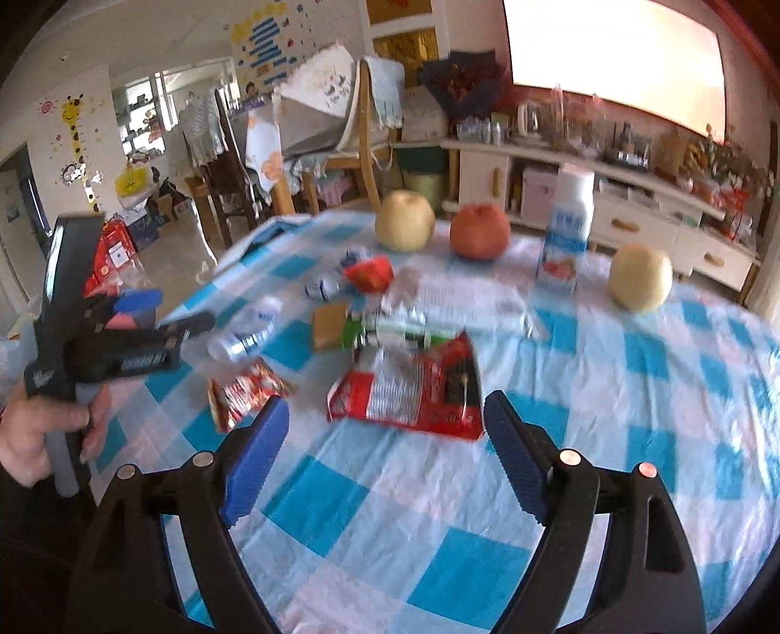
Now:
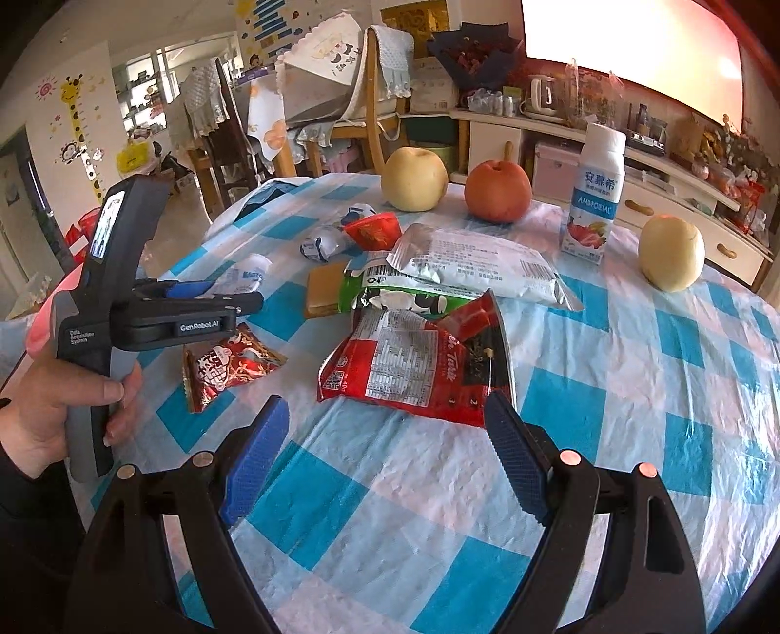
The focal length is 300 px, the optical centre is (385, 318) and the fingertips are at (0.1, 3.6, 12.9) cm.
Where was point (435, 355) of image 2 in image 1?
[421, 382]
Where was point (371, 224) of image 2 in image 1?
[367, 269]
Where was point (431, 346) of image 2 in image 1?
[418, 375]
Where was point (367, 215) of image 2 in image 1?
[363, 259]
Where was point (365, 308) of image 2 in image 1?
[364, 346]
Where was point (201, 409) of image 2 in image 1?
[226, 429]
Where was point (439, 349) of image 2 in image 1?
[425, 377]
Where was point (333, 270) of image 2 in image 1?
[335, 310]
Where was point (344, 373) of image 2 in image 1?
[348, 399]
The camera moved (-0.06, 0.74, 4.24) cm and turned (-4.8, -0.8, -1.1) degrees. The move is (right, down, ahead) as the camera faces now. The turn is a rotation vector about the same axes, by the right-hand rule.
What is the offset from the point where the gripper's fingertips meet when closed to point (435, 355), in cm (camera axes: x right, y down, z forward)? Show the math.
Match in image 1: (421, 382)
Lens distortion: small
Corrected for the turn = (421, 382) rotated by (4.8, 0.8, 1.1) degrees = (424, 357)
Parallax in x = 424 - 435 = -11 px
Pixels from centre = 424 - 385 = 39 px
Depth = (focal length * move right - pixels from centre * move ahead) / parallax = (300 * (-0.06) - 39 * 4.24) / (-11) = (-18 - 165.36) / (-11) = -183.36 / (-11) = 16.7 cm
Right of the camera = (x - centre x) * depth / focal length = (435 - 385) * 16.7 / 300 = 2.8 cm
Down from the camera = (y - centre y) * depth / focal length = (355 - 318) * 16.7 / 300 = 2.1 cm
Offset = (right, down, depth) - fingertips = (2.8, 2.1, 16.7) - (0.1, 3.6, 12.9) = (2.7, -1.5, 3.8) cm
If I closed now, would that point be between the fingertips? no
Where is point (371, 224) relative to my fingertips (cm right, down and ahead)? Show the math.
Match in image 1: (367, 269)
Lens distortion: too large to triangulate
Estimated depth: about 26.1 cm
Right of the camera: about -1.2 cm
Down from the camera: about -8.4 cm
Offset = (right, down, depth) - fingertips = (-1.2, -8.4, 26.1) - (0.1, 3.6, 12.9) = (-1.3, -12.0, 13.2) cm
If I closed now, would that point be between the fingertips? no
